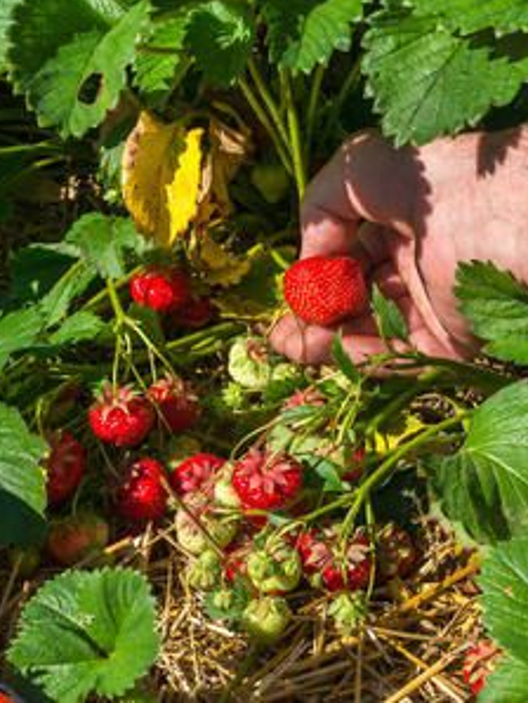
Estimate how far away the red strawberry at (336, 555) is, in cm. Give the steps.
Edge pixels: (298, 553), (374, 553)
True size ≈ 3.1 cm
Size in the image = 374 - 298 = 76 px
Focal length ≈ 1950 px
Depth = focal length * true size / size in the image = 1950 * 3.1 / 76 = 79.5 cm
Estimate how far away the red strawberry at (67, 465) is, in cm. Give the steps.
Edge pixels: (57, 430), (57, 508)
True size ≈ 3.4 cm
Size in the image = 508 - 430 = 78 px
Depth = focal length * true size / size in the image = 1950 * 3.4 / 78 = 85.0 cm
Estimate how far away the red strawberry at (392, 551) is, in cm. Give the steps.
Edge pixels: (390, 522), (390, 579)
True size ≈ 2.5 cm
Size in the image = 579 - 522 = 57 px
Depth = focal length * true size / size in the image = 1950 * 2.5 / 57 = 85.5 cm
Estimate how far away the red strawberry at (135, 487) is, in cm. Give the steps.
Edge pixels: (139, 457), (139, 526)
True size ≈ 3.0 cm
Size in the image = 526 - 457 = 69 px
Depth = focal length * true size / size in the image = 1950 * 3.0 / 69 = 84.8 cm
